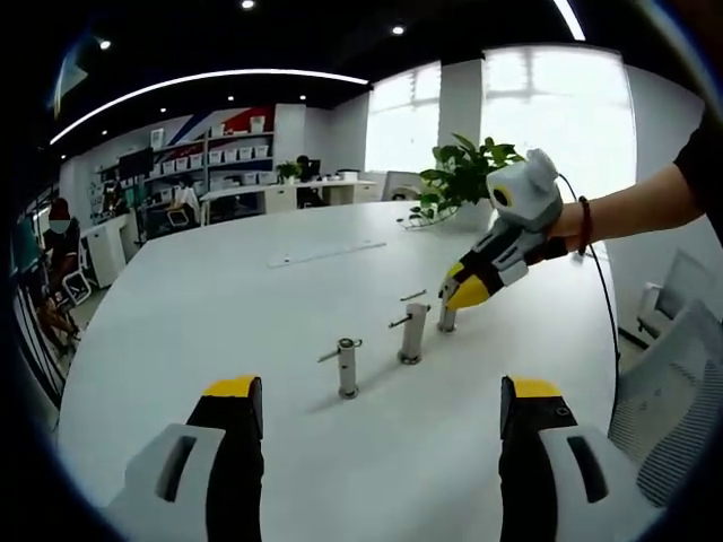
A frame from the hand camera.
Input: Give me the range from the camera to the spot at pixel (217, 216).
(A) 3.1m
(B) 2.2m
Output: A
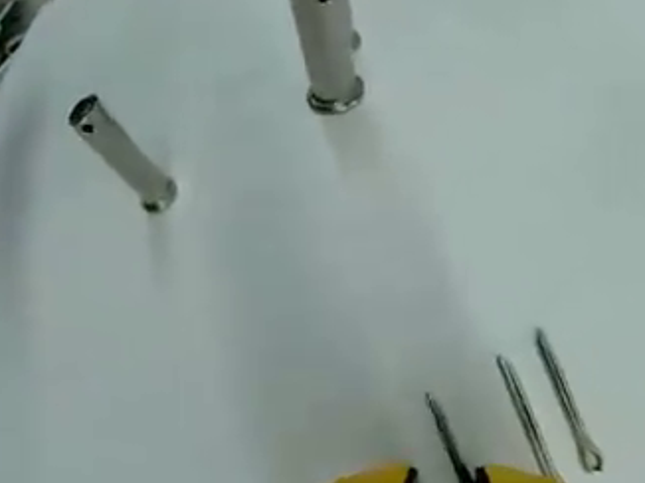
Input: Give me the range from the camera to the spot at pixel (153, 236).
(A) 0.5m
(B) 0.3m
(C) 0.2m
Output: C
